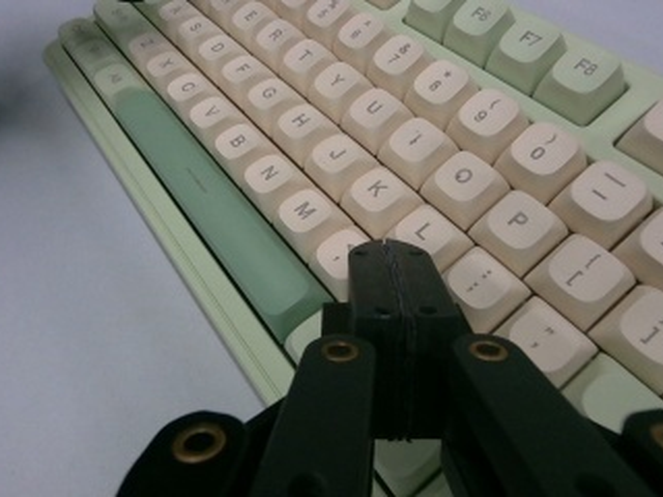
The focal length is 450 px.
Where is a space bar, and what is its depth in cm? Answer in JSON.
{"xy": [280, 286], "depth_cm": 11.9}
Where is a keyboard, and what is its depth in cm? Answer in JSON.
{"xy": [311, 127], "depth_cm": 14.2}
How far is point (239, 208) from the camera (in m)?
0.13
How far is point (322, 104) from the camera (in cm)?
14.9
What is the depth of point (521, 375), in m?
0.06
